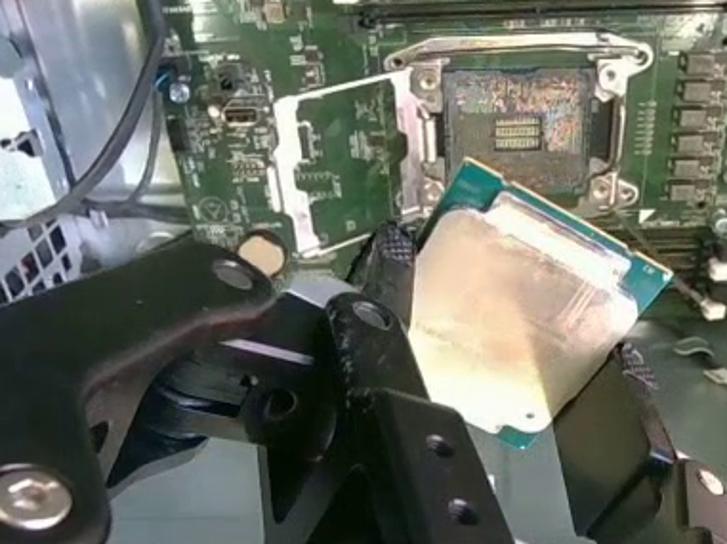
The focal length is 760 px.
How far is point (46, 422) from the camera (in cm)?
6.7
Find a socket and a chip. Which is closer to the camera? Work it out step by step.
Socket: pixel (516, 115), depth ≈ 30.0 cm
Chip: pixel (521, 315), depth ≈ 14.2 cm
Comparison: 14.2 < 30.0
Closer to the camera: chip
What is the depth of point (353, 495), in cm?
8.9
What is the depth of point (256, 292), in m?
0.102
